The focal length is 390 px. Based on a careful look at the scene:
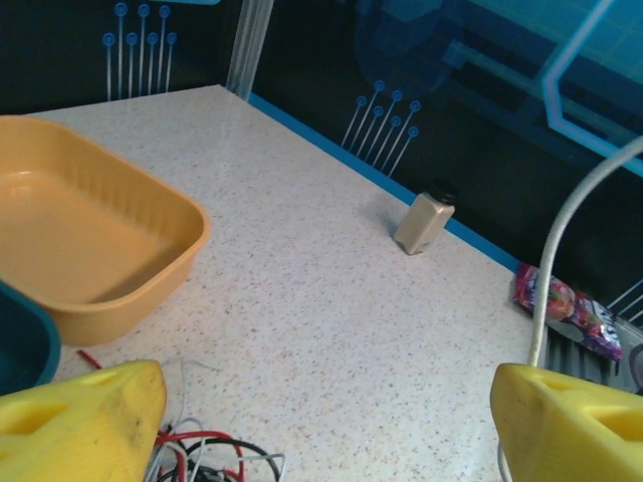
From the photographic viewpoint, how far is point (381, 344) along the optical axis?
0.414 meters

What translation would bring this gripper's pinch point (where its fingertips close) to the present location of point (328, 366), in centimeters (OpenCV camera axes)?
(0.5, 8.5, 27.9)

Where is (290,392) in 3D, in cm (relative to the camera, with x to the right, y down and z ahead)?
(-2.7, 13.2, 33.9)

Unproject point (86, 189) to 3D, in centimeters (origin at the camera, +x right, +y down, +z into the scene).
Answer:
(-24.9, -5.4, 41.3)

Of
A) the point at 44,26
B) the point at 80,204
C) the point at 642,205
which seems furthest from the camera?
the point at 642,205

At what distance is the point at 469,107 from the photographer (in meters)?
0.618

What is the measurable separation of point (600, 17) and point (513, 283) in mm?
372

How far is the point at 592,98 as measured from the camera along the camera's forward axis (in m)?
0.535

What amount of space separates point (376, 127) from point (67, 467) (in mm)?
705

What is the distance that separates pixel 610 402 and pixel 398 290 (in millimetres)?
423

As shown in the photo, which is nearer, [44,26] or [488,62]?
[44,26]

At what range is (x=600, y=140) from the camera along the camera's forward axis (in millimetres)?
549

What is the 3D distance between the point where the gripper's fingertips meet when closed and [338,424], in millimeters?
269

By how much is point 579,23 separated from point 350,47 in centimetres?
33.7

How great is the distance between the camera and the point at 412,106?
662 mm

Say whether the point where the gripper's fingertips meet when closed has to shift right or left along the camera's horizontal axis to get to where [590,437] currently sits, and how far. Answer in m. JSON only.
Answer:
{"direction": "right", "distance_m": 0.041}

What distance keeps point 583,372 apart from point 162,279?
1.702ft

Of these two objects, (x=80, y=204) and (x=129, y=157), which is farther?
(x=129, y=157)

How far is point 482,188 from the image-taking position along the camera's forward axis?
2.156 ft

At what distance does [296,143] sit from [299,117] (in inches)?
4.67

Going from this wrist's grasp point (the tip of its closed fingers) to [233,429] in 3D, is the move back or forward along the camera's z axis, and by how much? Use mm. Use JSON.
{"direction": "forward", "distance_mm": 207}

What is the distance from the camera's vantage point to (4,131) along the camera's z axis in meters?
0.374

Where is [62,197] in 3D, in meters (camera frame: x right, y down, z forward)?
(-0.270, -0.045, 0.404)

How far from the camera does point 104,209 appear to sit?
41.0cm

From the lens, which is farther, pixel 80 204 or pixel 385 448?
pixel 80 204

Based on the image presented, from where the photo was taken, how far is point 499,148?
2.031ft

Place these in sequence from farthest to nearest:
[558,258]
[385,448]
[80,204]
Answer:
[558,258] > [80,204] > [385,448]
